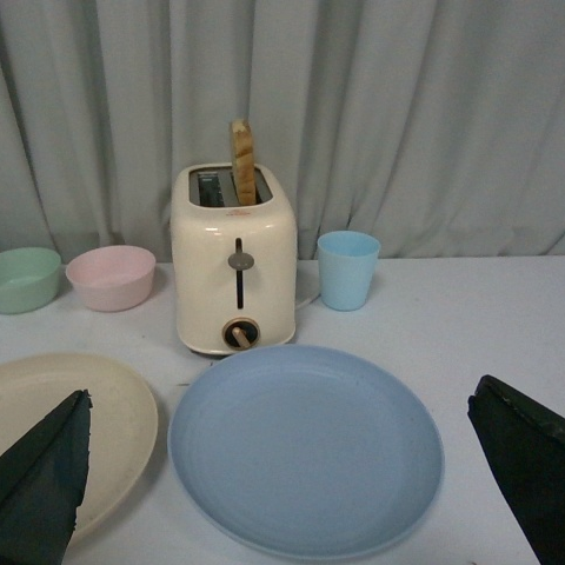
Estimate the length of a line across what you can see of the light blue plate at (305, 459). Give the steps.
Actual span ≈ 21.8 cm
Edges: (186, 391), (425, 510)
Span in pixels = √((425 - 186)² + (510 - 391)²) = 267 px
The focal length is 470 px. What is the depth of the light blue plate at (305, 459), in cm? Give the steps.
Depth = focal length · actual span / span in pixels = 470 · 21.8 / 267 = 38.4 cm
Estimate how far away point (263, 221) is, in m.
0.453
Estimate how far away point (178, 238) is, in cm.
47.0
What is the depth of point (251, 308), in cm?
48.4
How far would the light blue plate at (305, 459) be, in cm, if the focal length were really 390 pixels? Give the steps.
Depth = focal length · actual span / span in pixels = 390 · 21.8 / 267 = 31.8 cm
